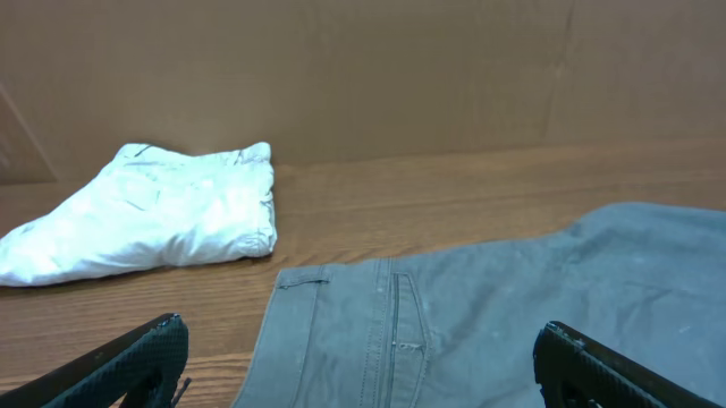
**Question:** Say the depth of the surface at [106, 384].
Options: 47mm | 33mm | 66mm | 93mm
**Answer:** 66mm

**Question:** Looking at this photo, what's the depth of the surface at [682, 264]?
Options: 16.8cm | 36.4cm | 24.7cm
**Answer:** 36.4cm

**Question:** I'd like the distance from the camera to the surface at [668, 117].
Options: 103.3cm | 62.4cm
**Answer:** 62.4cm

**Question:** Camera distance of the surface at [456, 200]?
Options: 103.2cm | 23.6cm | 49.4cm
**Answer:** 49.4cm

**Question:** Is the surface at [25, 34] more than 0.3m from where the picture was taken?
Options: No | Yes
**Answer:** Yes

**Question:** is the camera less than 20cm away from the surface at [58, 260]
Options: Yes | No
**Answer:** No

